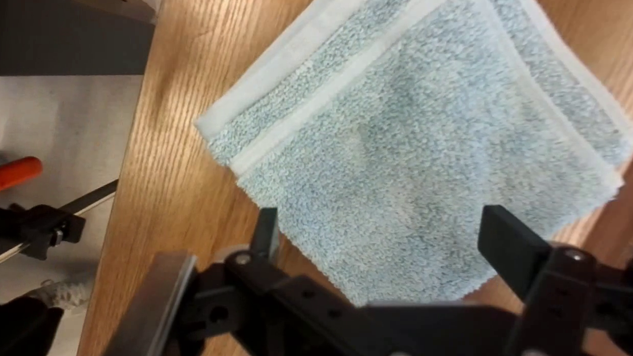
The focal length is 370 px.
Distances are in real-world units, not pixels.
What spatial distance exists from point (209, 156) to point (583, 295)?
0.620 ft

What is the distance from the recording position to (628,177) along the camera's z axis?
224mm

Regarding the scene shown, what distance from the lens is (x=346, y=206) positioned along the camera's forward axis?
0.230 meters

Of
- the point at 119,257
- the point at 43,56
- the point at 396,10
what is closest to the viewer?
the point at 396,10

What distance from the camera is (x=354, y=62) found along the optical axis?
0.207 metres

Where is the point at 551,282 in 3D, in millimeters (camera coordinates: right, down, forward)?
(59, 26, 93)

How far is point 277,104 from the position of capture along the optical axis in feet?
0.693

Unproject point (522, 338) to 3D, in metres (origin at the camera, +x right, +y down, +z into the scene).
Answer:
(0.041, 0.032, 0.074)

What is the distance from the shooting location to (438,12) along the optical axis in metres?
0.196

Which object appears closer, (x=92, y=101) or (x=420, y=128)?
(x=420, y=128)

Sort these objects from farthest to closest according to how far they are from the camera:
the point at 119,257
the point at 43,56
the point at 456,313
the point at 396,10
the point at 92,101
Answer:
the point at 92,101 > the point at 43,56 > the point at 119,257 > the point at 396,10 > the point at 456,313

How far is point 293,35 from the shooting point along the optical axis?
8.02 inches

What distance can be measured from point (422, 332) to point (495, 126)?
0.539 feet

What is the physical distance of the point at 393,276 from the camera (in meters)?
0.242

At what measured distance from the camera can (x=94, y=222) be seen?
3.331 ft

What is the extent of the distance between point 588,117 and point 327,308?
0.207 m

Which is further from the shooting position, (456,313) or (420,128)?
(420,128)

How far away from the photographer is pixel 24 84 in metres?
0.933

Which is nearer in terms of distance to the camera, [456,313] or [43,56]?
[456,313]

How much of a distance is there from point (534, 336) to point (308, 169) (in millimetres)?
161

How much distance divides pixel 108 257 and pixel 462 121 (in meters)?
0.233

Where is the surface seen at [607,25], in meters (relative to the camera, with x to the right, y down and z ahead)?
(0.159, -0.083, 0.203)

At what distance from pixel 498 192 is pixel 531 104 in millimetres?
54
